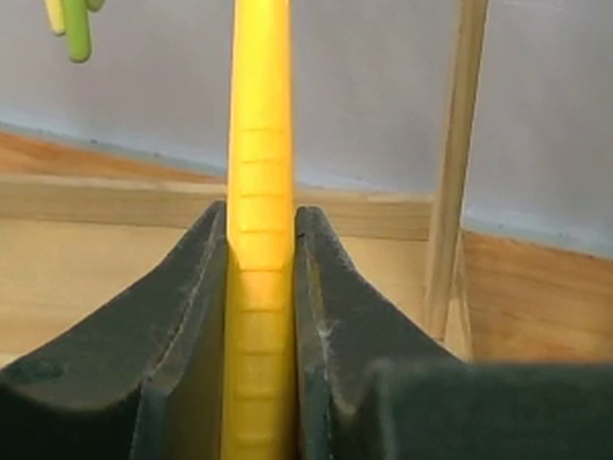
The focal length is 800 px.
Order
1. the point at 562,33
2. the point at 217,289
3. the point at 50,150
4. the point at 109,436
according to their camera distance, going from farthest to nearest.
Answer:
the point at 50,150
the point at 562,33
the point at 217,289
the point at 109,436

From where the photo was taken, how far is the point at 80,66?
884 millimetres

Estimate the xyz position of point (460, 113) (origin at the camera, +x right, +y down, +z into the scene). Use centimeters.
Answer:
(10.8, -8.2, 55.4)

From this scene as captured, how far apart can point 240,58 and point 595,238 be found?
2.378ft

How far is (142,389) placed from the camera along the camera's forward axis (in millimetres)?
69

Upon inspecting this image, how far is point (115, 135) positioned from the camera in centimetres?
93.3

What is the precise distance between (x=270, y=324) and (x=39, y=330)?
64.0 cm

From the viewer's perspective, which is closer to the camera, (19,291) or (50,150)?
(19,291)

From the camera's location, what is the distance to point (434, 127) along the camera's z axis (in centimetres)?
79.0

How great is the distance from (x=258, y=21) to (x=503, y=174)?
0.687 meters

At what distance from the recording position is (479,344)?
70.3cm

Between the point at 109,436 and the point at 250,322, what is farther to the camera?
the point at 250,322

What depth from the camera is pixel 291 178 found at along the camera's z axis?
0.130m

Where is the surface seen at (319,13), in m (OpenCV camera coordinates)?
(0.013, -0.208, 0.748)

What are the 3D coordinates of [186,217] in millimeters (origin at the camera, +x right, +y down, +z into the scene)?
(-118, -13, 793)

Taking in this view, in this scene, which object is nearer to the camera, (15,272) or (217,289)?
(217,289)

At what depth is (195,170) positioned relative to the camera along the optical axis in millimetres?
898

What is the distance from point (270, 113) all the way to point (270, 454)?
5.6 cm

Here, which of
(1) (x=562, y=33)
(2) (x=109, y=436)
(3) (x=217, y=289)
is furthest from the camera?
(1) (x=562, y=33)

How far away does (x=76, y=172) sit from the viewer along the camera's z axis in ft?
2.906

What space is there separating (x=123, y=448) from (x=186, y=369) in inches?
1.07

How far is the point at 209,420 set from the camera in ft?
0.338

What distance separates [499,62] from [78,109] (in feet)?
1.615
